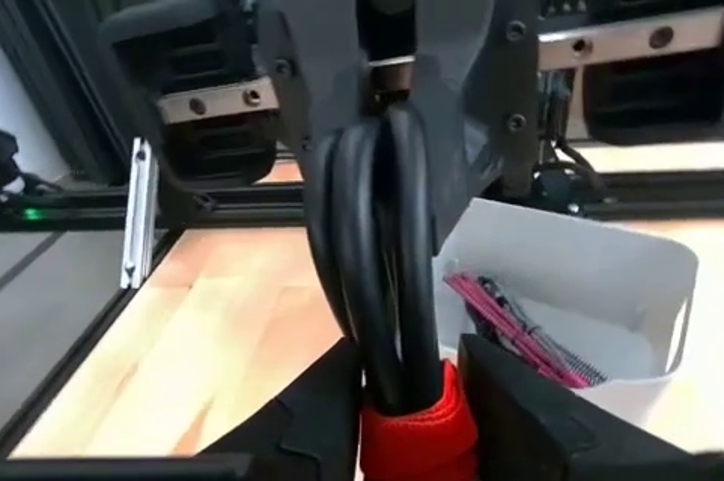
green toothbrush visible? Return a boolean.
False

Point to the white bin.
629,302

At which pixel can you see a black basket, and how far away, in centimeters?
Not in this picture

